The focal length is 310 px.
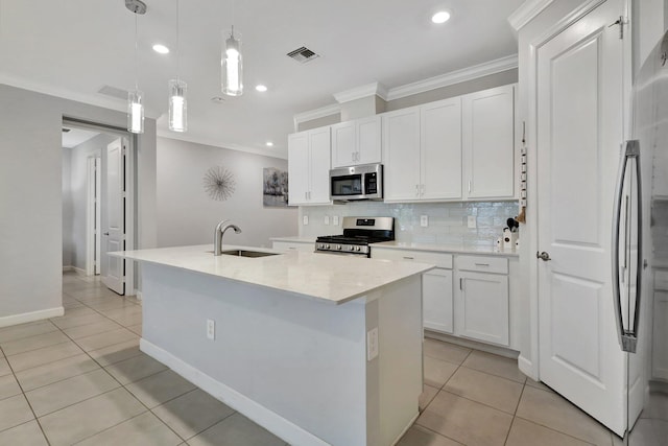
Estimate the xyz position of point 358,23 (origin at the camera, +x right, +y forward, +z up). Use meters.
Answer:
(0.20, 2.50, 1.59)

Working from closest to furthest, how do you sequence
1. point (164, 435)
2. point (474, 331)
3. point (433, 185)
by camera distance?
point (164, 435)
point (474, 331)
point (433, 185)

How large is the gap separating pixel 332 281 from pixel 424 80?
2964 mm

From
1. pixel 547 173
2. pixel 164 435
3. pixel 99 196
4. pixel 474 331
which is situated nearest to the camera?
pixel 164 435

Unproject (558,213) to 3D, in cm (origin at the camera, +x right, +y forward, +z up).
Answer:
(145, 202, 6)

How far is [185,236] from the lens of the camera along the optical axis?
19.7 ft

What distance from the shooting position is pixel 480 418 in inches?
71.8

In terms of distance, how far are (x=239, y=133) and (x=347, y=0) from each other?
397 cm

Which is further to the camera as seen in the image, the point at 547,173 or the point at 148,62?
the point at 148,62

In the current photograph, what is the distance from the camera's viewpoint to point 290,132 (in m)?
5.74

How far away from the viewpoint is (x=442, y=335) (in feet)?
9.98

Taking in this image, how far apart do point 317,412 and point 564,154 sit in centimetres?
210

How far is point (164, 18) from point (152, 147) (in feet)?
8.26

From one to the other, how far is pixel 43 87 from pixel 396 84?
13.0 ft

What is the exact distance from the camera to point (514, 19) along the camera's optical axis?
7.77 ft

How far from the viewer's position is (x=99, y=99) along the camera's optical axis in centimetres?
393

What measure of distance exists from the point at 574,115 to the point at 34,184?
5.07m

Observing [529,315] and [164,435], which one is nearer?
[164,435]

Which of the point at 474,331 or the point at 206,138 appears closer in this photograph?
the point at 474,331

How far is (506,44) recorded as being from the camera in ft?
9.24

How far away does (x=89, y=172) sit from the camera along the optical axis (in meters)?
6.08

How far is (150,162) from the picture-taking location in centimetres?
448

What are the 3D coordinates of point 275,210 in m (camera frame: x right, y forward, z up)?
(-1.44, 7.64, 0.31)
